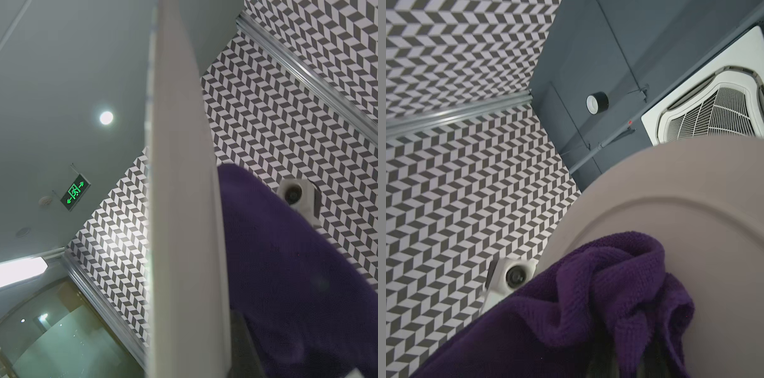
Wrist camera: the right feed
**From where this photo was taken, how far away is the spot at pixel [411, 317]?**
58 cm

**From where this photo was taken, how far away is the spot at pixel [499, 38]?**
51 cm

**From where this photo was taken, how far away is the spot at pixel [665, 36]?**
142 cm

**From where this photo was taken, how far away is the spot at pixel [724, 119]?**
106 cm

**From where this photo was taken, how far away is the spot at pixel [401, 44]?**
42 cm

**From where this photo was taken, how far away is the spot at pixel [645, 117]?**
139 cm

